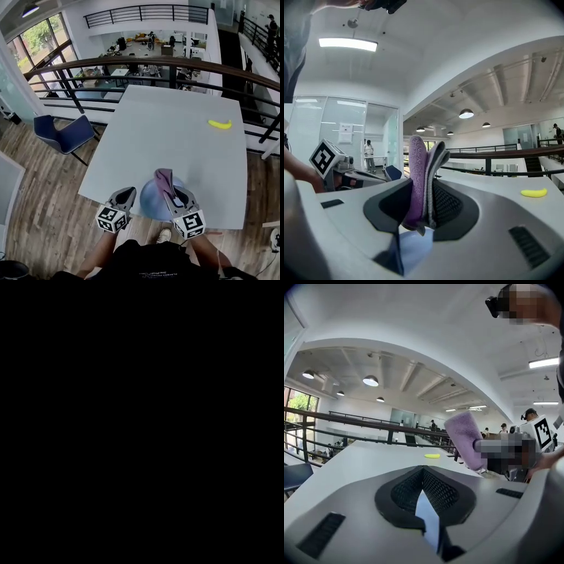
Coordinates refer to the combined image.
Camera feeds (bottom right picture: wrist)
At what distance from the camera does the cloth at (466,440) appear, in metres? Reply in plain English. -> Relative to the camera, the cloth at (466,440) sits at a depth of 0.160 m.
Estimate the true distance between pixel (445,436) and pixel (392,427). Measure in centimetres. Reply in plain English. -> Between pixel (445,436) and pixel (392,427), the distance is 88.4 cm.
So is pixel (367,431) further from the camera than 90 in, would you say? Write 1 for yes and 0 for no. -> 1
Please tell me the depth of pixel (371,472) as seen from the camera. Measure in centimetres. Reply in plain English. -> From the viewpoint of this photo, pixel (371,472) is 35.7 cm away.
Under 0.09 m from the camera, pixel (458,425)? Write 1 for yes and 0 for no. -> 0
